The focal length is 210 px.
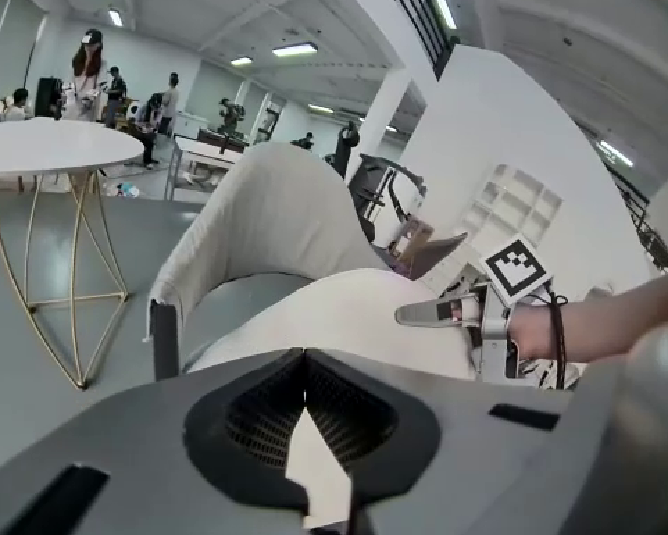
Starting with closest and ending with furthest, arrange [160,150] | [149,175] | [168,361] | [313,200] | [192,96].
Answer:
[168,361]
[313,200]
[149,175]
[160,150]
[192,96]

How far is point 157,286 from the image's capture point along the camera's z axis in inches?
5.71

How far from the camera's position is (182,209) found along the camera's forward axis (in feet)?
4.610

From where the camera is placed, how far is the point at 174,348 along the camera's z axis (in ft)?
0.443

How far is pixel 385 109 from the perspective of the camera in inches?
88.25

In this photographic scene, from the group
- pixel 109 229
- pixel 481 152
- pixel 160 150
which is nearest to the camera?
pixel 109 229

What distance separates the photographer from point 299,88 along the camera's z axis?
4312 millimetres

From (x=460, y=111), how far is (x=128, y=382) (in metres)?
4.077

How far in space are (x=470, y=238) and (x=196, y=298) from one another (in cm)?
309.6

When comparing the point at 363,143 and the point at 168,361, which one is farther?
the point at 363,143

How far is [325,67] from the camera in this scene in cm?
304.2

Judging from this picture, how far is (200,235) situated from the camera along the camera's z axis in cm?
21.5

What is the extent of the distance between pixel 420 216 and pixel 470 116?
1.634m

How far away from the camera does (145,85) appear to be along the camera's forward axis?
2725 millimetres

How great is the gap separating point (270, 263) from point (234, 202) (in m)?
0.168

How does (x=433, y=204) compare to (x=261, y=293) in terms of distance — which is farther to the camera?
(x=433, y=204)

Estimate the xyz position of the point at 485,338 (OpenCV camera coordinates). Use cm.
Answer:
(16.4, 7.8, 20.5)

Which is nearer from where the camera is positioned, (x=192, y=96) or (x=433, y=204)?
(x=433, y=204)

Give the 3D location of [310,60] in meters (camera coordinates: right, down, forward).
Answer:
(-0.305, -3.968, 2.944)

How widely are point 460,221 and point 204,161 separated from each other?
2.993m

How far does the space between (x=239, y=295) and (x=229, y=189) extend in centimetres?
89.1

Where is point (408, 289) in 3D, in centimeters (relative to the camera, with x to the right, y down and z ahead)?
(11.2, 3.4, 31.1)

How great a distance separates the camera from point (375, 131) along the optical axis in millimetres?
2356
